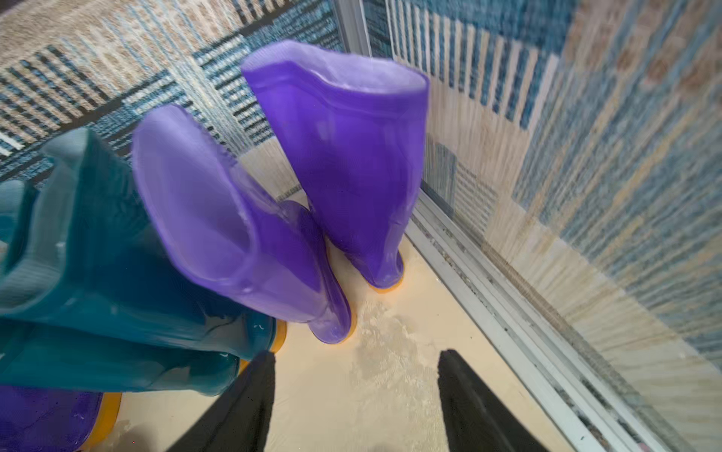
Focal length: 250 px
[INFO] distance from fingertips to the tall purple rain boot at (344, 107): 0.14 m
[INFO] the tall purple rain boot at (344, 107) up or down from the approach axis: up
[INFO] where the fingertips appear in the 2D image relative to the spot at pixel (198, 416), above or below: above
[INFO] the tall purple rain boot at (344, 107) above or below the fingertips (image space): above
